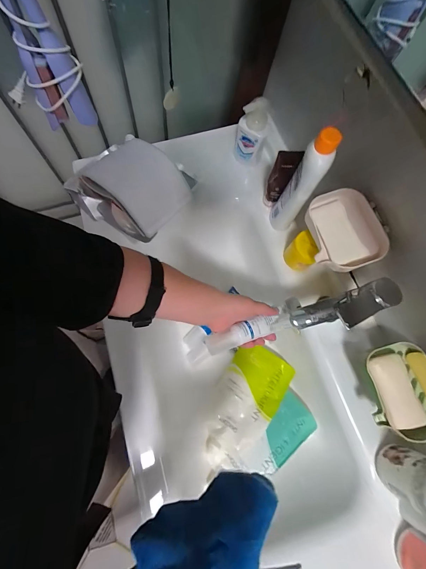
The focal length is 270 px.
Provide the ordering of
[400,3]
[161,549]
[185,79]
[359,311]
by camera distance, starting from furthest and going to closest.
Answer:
[185,79], [400,3], [359,311], [161,549]

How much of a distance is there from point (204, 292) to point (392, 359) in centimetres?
31.0

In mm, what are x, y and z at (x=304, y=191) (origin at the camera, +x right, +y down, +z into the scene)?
(153, -162, 459)

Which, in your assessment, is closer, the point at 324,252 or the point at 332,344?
the point at 324,252

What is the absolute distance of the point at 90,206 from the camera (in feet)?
1.793

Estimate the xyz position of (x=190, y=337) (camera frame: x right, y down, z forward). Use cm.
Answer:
(-5.7, 11.7, 66.1)

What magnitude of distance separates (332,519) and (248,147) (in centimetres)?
70.7

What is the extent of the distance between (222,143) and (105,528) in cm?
142.5

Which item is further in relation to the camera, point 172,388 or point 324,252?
point 172,388

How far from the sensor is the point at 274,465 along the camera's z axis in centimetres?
57.9

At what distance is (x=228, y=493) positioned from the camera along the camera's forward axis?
13.41 inches

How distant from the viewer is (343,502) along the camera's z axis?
0.536m

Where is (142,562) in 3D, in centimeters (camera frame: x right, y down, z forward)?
(-6.8, 25.2, 28.2)

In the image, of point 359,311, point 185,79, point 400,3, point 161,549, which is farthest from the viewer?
point 185,79

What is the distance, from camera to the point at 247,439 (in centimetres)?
60.0

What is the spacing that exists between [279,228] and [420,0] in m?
0.475

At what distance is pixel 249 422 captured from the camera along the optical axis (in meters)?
0.616

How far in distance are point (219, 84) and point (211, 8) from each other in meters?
0.238

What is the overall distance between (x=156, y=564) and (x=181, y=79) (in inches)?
38.19

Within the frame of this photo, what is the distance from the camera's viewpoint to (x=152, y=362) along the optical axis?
0.641m

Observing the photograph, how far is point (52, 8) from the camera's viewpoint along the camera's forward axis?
360mm

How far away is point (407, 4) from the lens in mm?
471

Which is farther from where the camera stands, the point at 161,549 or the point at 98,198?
the point at 98,198
